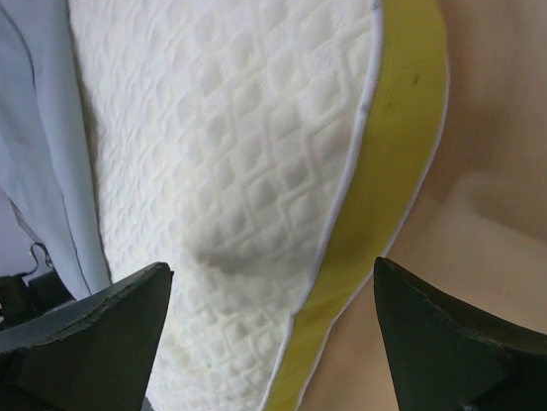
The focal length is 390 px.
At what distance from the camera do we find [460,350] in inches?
2.93

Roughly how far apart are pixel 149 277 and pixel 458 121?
0.12 metres

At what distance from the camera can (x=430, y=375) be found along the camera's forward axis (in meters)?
0.09

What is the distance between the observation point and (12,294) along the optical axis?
23.64 inches

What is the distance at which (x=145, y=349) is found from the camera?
0.12m

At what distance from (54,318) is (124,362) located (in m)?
0.02

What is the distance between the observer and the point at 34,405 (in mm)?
68

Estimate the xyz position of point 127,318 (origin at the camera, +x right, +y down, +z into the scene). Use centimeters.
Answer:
(-4.1, 3.1, 10.7)

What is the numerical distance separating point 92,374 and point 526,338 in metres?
0.09

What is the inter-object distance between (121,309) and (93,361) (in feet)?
0.06

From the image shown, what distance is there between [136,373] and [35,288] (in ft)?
2.10

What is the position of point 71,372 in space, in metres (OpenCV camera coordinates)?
(-0.042, 0.035, 0.080)

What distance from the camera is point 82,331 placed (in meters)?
0.08

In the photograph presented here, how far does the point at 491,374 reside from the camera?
0.204ft

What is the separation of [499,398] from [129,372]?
0.09m

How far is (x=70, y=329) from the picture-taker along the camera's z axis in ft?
0.27

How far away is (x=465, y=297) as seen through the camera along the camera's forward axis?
164mm

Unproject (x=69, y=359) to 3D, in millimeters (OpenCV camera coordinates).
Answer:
(-42, 32, 79)
